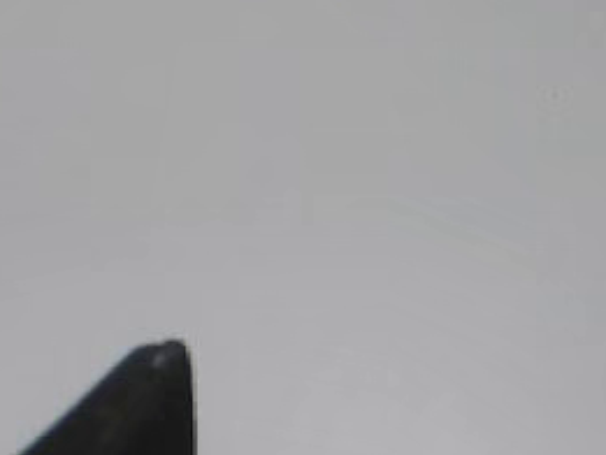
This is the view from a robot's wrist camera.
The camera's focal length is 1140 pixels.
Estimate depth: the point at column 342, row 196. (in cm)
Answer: 41.9 cm
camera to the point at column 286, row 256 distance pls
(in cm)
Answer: 40.7 cm
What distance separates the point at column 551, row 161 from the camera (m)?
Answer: 0.415 m
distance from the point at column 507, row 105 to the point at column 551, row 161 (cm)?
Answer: 3.2 cm
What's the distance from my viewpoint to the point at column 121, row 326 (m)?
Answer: 0.400 m
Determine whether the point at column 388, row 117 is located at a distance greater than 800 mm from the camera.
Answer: nope
